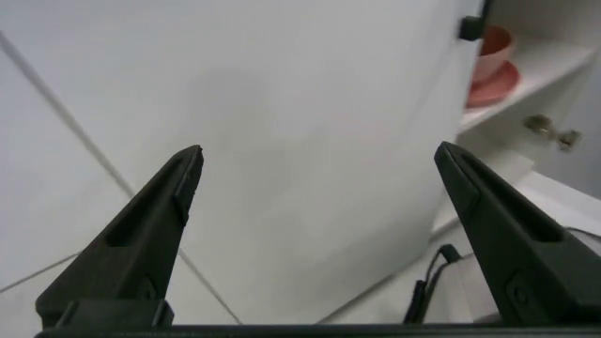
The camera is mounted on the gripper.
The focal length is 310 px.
1. Of the spot at [395, 224] and the spot at [532, 255], which lies nearer to the camera?
[A] the spot at [395, 224]
[B] the spot at [532, 255]
B
2. Of the spot at [87, 105] and the spot at [198, 249], which lies nearer to the camera?
[A] the spot at [87, 105]
[B] the spot at [198, 249]
A
3. Of the spot at [557, 133] and the spot at [82, 118], which lies nearer to the camera?
[A] the spot at [557, 133]
[B] the spot at [82, 118]
B
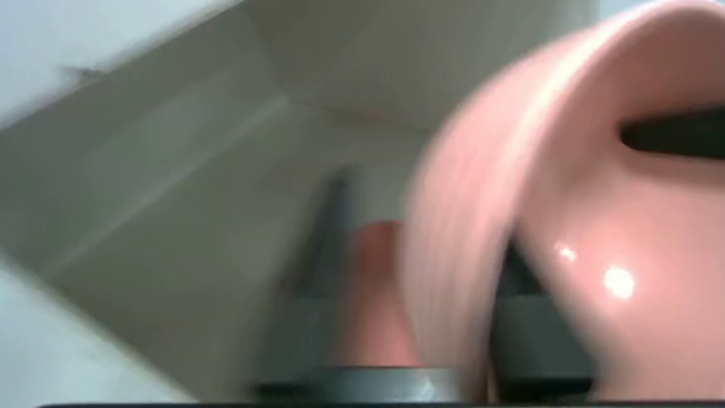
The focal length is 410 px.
4. Of the bowl at [599, 220] and the spot at [101, 244], which lies nearer to the camera?
[A] the spot at [101, 244]
[B] the bowl at [599, 220]
B
5. Of the spot at [220, 112] and the spot at [630, 217], which lies nearer to the camera?
[A] the spot at [220, 112]
[B] the spot at [630, 217]
B
6. Of the spot at [550, 193] and the spot at [266, 262], which lies nearer to the camera?
[A] the spot at [550, 193]
[B] the spot at [266, 262]
A
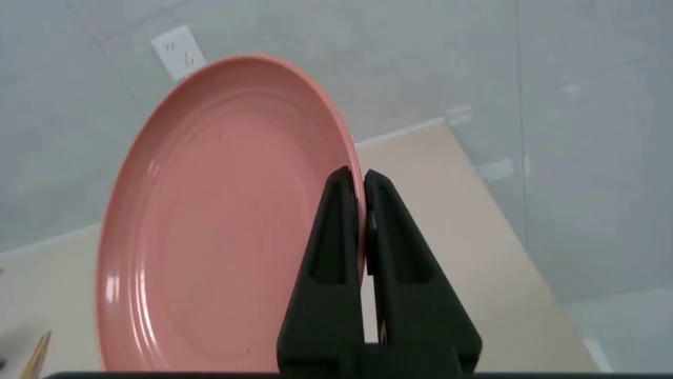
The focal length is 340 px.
7. Of the spot at [529, 339] and the plate at [211, 221], which lies nearer to the camera?
[A] the spot at [529, 339]
[B] the plate at [211, 221]
B
8. Of the spot at [404, 274] and the spot at [516, 58], which lies nearer to the camera?
[A] the spot at [516, 58]
[B] the spot at [404, 274]
B
9. Of the spot at [169, 292] and the spot at [367, 103], which lies nearer to the camera?
[A] the spot at [367, 103]
[B] the spot at [169, 292]
B
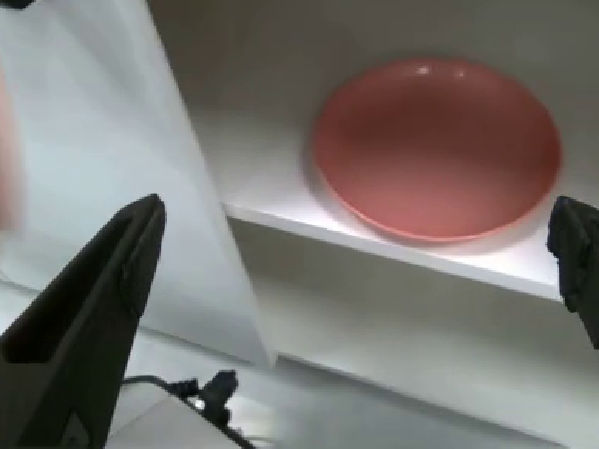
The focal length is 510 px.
10. Of the spot at [181, 324] and the plate at [434, 147], which lies nearer to the camera?
[A] the plate at [434, 147]
[B] the spot at [181, 324]
A
11. Of the spot at [105, 360] and the spot at [592, 369], which lies nearer to the camera?
[A] the spot at [105, 360]
[B] the spot at [592, 369]
A
12. Of the spot at [42, 70] and the spot at [36, 405], which lies nearer to the camera?
[A] the spot at [42, 70]
[B] the spot at [36, 405]
B
